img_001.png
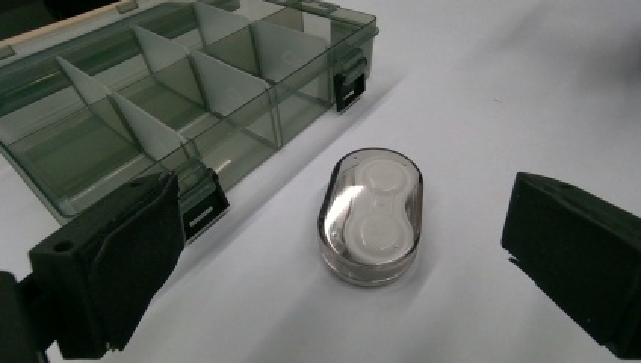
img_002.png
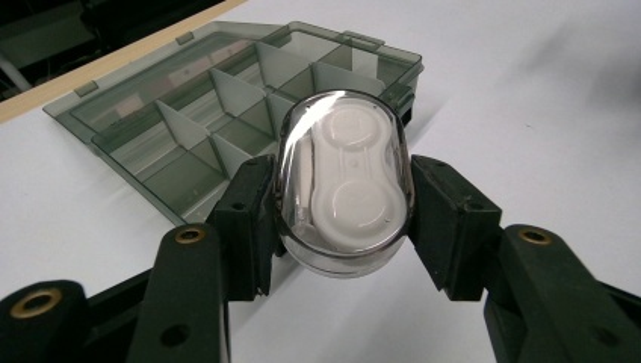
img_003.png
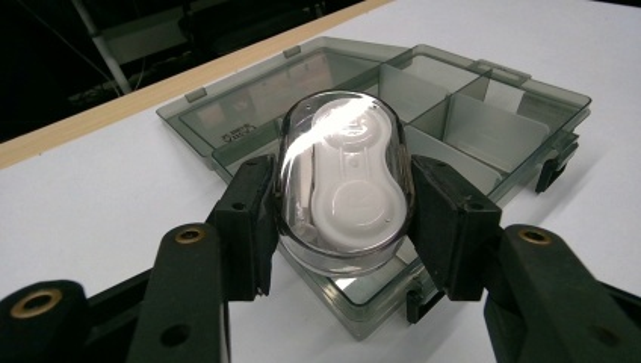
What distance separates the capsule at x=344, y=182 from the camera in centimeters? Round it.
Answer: The estimated depth of the capsule at x=344, y=182 from the camera is 9 centimeters.
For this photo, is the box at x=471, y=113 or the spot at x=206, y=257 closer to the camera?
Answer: Measured from the camera, the closer of the box at x=471, y=113 and the spot at x=206, y=257 is the spot at x=206, y=257.
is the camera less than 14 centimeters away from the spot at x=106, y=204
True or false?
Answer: False
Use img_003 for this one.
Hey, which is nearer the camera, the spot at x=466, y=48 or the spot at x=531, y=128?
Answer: In the depth comparison of the spot at x=466, y=48 and the spot at x=531, y=128, the closer one is the spot at x=531, y=128.
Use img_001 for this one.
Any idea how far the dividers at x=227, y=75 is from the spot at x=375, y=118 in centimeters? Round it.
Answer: Going straight from the dividers at x=227, y=75 to the spot at x=375, y=118 covers 9 centimeters.
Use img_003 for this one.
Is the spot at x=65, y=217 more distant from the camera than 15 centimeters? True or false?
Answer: True
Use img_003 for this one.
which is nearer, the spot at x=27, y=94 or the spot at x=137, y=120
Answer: For the spot at x=27, y=94 versus the spot at x=137, y=120, closer to the camera is the spot at x=137, y=120.
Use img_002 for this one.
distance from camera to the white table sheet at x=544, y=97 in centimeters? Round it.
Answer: In camera coordinates, the white table sheet at x=544, y=97 has a depth of 26 centimeters.
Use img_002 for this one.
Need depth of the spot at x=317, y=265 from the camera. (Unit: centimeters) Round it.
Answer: The distance from the camera to the spot at x=317, y=265 is 8 centimeters.
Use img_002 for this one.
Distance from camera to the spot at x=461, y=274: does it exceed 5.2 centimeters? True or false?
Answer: True
